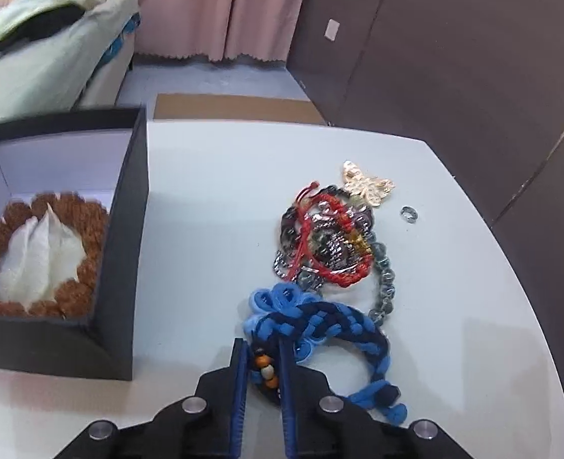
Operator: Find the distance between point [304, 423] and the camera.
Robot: 2.7 inches
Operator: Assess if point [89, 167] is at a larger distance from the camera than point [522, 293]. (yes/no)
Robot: No
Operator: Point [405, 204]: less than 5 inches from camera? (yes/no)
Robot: No
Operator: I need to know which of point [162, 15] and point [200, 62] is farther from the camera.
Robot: Point [200, 62]
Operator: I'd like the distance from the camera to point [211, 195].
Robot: 7.3 inches
